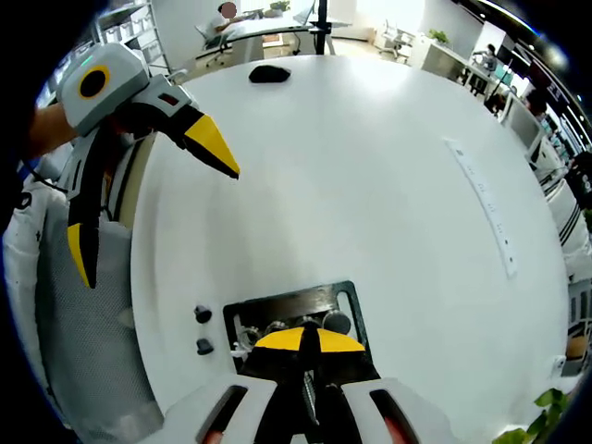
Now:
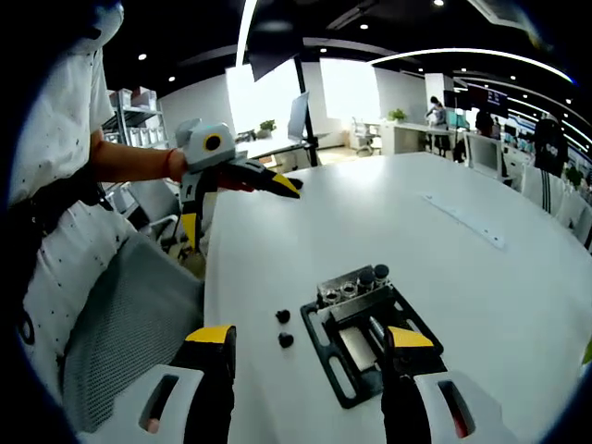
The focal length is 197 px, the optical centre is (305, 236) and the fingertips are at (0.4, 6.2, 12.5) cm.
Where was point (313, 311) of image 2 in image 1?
[239, 314]
